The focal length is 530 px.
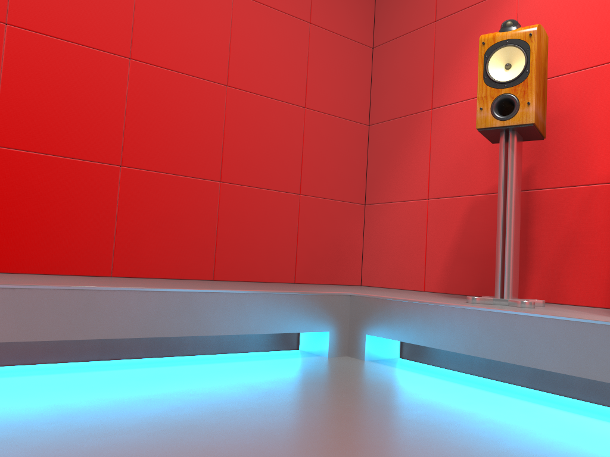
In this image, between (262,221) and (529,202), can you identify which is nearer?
(529,202)

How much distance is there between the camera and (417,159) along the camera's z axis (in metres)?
2.95

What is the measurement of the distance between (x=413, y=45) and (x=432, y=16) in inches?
7.2

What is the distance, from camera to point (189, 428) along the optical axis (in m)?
1.08

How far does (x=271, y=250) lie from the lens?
9.37ft

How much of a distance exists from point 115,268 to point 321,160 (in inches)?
51.9

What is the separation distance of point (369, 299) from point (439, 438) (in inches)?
36.9

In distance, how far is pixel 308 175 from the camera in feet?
9.89

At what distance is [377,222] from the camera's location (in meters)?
3.17

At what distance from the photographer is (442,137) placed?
2.83 metres

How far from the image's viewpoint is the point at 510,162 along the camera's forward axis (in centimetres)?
192

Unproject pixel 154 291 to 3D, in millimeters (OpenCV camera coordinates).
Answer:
(-468, 196, 1644)

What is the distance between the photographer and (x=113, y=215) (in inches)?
92.9

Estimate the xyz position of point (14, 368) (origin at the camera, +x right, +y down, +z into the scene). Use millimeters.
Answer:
(-852, 410, 1549)

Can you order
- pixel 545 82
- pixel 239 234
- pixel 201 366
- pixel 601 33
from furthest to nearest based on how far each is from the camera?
pixel 239 234 > pixel 601 33 > pixel 545 82 > pixel 201 366

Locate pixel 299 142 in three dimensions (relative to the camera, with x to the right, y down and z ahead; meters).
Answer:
(-0.03, -0.49, 2.98)

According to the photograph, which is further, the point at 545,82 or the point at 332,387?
the point at 545,82

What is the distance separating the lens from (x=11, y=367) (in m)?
1.55

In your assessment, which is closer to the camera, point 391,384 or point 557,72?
point 391,384

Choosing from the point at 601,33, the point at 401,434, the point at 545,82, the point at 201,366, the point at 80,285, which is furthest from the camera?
the point at 601,33

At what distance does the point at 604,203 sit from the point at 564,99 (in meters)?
0.50

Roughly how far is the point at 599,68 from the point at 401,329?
1.38 metres

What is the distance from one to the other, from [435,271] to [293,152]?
1.01 m
